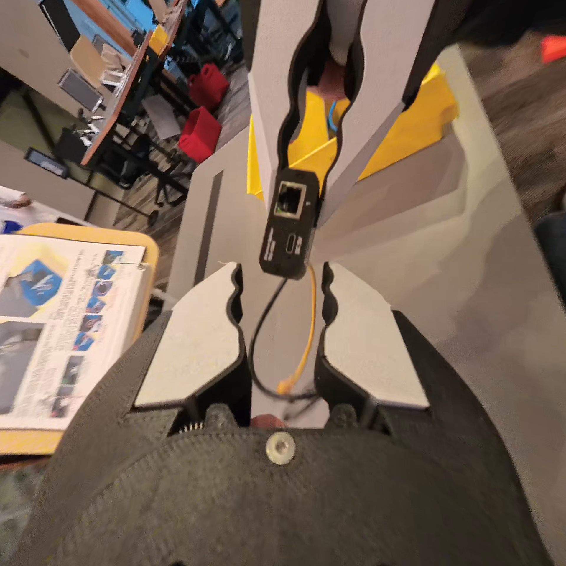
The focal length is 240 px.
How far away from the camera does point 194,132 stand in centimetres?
237.8

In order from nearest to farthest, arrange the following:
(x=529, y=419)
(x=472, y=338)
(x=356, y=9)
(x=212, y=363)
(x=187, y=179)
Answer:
(x=212, y=363), (x=356, y=9), (x=529, y=419), (x=472, y=338), (x=187, y=179)

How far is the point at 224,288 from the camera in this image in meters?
0.10

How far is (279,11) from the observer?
99mm

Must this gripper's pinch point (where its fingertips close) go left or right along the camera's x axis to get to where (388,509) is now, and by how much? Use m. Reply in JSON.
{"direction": "right", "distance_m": 0.018}

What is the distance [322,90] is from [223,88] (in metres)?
3.61

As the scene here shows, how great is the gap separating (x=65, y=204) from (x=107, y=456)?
20.091 ft

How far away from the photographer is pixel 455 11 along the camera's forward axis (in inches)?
3.48

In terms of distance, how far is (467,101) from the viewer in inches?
12.66

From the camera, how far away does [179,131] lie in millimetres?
3181

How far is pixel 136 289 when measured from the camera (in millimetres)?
378

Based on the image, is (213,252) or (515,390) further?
(213,252)

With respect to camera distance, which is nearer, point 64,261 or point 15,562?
point 15,562

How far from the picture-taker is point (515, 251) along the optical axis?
0.24 m

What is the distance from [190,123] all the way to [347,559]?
10.835 feet

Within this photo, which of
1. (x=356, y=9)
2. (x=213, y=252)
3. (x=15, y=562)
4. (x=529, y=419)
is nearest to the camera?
(x=15, y=562)

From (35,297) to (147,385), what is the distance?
1.520ft

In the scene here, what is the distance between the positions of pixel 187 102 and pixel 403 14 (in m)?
3.65

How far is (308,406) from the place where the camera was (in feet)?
1.08

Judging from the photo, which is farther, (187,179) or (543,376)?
(187,179)

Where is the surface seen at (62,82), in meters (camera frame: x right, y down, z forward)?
(-2.175, -1.975, 2.341)

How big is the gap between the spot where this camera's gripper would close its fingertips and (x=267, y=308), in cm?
29.6

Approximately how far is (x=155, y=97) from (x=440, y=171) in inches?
147.57

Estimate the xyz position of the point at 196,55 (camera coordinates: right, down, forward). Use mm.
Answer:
(-1202, -3145, 3288)

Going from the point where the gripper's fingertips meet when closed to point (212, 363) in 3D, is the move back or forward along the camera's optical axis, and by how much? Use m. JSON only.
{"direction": "back", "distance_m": 0.072}

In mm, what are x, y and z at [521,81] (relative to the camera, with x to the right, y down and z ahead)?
(938, -793, 935)

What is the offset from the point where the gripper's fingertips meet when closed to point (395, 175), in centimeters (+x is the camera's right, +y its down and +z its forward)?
(16.9, -15.0, 21.3)
